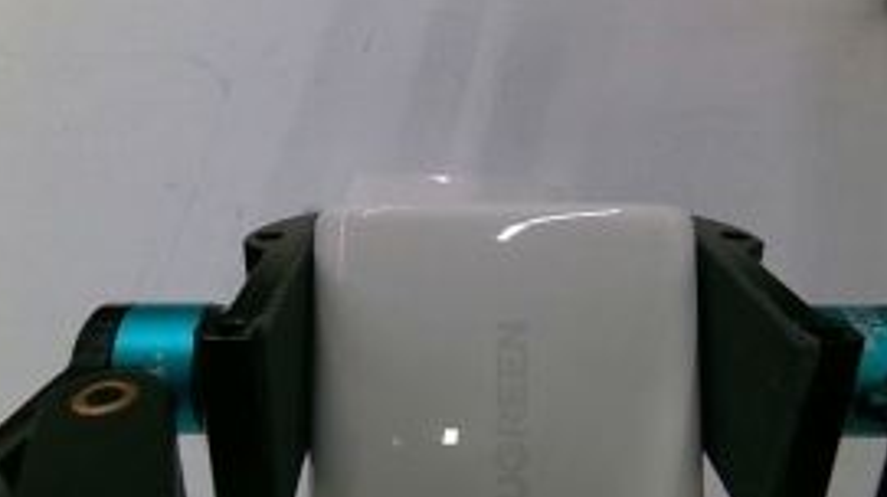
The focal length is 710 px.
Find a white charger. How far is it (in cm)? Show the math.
Position in the image: (502, 416)
Endpoints: (315, 408), (698, 408)
Span in the image = 698 - 315 = 383 px
Physical span ≈ 5.0 cm
Distance from the camera = focal length * physical span / span in the image = 710 * 5.0 / 383 = 9.3 cm
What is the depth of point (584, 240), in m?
0.095
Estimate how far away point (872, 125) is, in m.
0.288
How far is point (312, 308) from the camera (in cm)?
9.8
